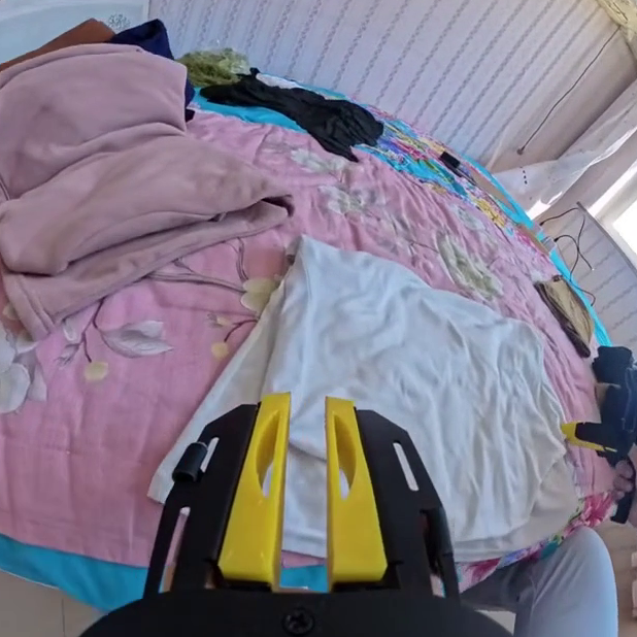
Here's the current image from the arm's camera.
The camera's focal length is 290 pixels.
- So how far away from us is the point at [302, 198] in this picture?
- Looks like 0.531 m.
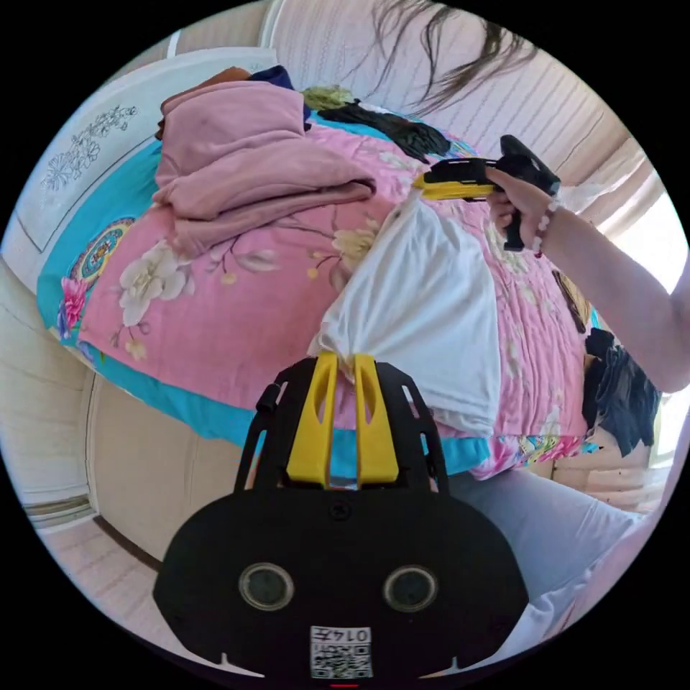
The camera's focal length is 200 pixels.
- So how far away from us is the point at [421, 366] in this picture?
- Looks like 0.249 m.
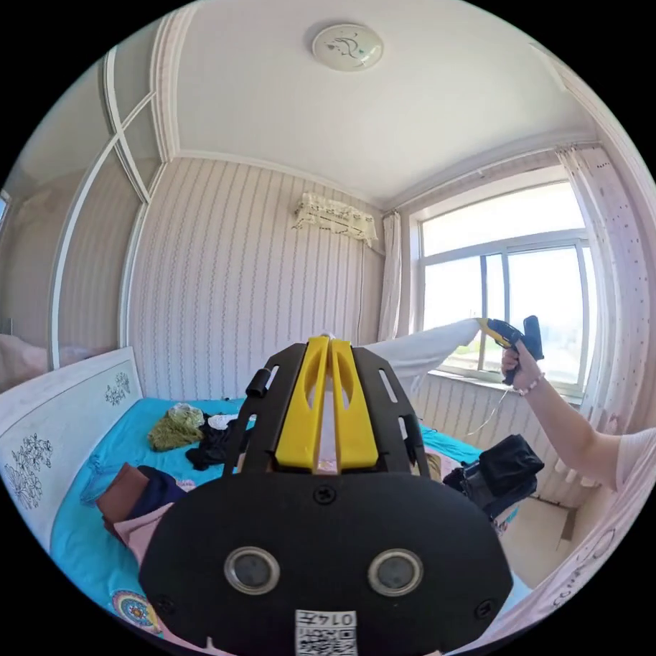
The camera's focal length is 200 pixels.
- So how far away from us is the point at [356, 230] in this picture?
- Looks like 2.634 m.
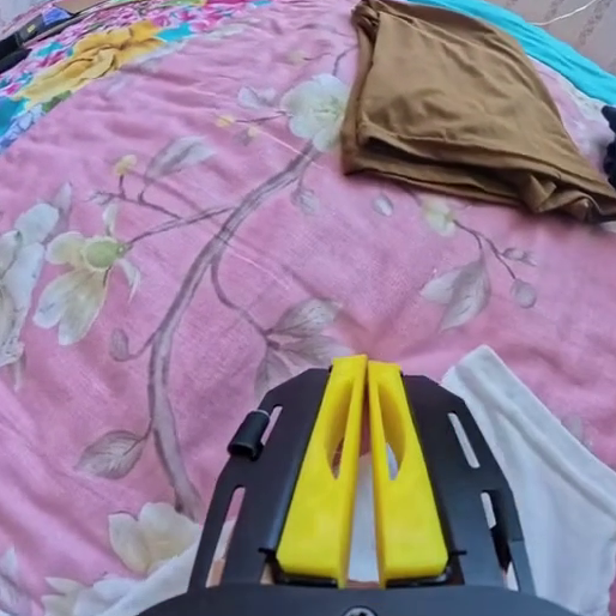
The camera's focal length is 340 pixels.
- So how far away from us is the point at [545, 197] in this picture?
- Looks like 0.243 m.
